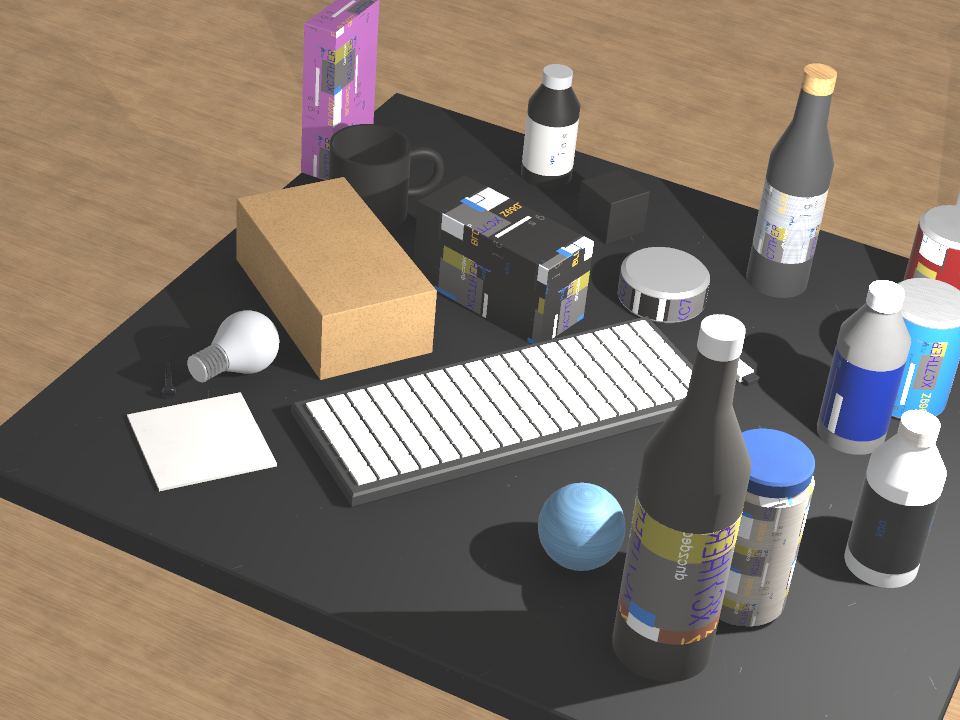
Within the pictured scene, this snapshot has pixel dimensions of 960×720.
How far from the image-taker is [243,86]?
11.235 ft

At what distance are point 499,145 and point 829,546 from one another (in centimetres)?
66.0

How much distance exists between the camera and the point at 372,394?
1606 millimetres

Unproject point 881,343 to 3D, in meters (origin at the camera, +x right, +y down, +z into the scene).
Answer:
(0.335, -0.014, 1.552)

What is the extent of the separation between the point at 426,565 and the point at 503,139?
0.67 metres

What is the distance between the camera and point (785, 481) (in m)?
1.35

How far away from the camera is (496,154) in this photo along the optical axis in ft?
6.48

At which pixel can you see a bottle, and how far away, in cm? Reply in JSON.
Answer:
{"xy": [795, 192], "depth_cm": 172.9}

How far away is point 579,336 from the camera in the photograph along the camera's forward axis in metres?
1.70

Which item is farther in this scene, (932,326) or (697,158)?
(697,158)

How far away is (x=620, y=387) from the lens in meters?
1.64

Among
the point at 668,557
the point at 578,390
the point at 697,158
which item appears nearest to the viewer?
the point at 668,557

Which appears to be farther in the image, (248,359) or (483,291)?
(483,291)

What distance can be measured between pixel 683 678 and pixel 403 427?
33.8 cm

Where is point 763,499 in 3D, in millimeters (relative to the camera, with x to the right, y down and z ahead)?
(207, 102, 1359)

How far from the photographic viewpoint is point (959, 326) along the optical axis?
160.1cm

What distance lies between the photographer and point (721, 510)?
4.225 feet

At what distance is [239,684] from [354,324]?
78.9cm
